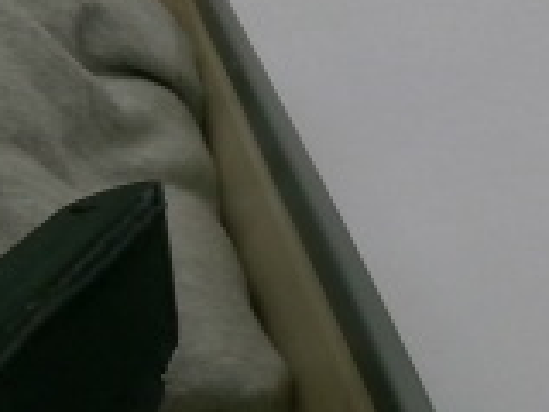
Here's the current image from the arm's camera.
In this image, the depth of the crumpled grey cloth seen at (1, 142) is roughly 139 millimeters.
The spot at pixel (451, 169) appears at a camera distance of 276 millimeters.
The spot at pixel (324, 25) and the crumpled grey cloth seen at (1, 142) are 242 millimeters apart.
